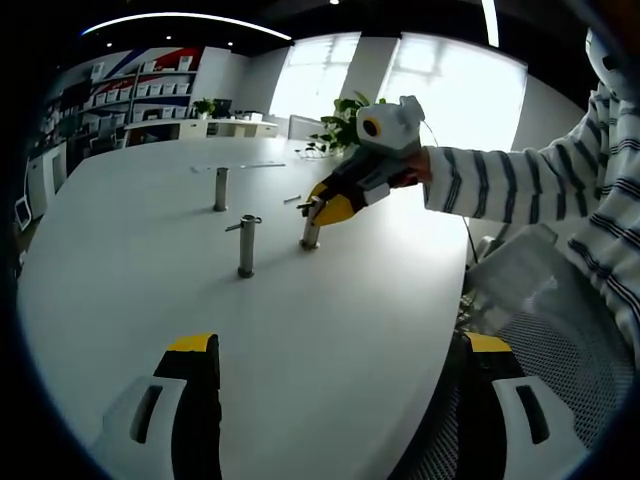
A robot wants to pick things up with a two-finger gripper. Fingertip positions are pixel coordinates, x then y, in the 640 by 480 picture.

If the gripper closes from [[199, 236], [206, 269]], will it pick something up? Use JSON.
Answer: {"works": false, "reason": "misses"}

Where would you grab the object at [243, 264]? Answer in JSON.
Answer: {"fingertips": [[217, 237], [274, 257]]}

